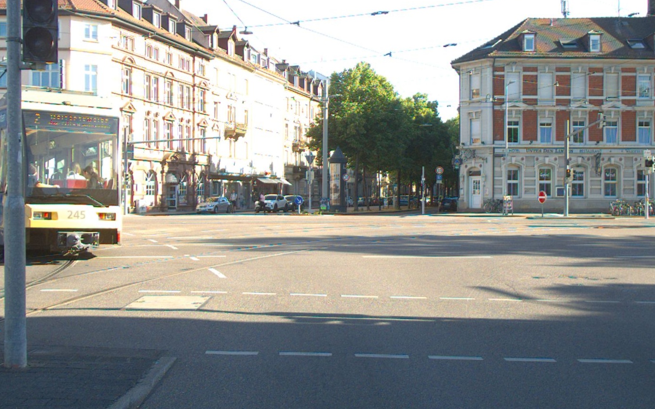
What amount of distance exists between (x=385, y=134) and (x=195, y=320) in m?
61.3

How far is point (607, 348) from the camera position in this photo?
7.54 metres

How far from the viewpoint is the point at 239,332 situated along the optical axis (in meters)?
7.96

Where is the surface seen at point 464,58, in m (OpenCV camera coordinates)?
(10.69, -10.90, 59.58)

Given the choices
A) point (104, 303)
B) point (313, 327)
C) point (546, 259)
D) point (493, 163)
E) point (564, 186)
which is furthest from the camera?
point (493, 163)

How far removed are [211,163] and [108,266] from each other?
206 feet

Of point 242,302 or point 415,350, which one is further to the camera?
point 242,302

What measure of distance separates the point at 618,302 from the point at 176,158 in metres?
61.4

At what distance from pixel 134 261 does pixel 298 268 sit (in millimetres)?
3497

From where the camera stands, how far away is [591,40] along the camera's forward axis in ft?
190

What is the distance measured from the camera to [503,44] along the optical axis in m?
58.9

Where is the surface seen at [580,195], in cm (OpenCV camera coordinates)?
(1919, -67, 5815)

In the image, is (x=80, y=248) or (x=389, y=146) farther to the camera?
(x=389, y=146)

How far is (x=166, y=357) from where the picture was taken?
6.78 m

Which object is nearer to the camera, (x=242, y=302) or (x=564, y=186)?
(x=242, y=302)

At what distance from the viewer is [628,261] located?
16.3 m

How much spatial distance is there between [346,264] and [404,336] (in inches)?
281

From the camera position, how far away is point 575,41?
59.0 m

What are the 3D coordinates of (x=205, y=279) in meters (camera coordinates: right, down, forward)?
(-1.95, 1.14, 12.27)

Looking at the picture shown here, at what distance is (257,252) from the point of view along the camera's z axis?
1727cm

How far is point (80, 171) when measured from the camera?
17.5 meters

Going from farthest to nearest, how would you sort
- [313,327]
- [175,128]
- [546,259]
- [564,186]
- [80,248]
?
1. [175,128]
2. [564,186]
3. [546,259]
4. [80,248]
5. [313,327]

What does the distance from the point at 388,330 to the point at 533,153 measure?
170ft
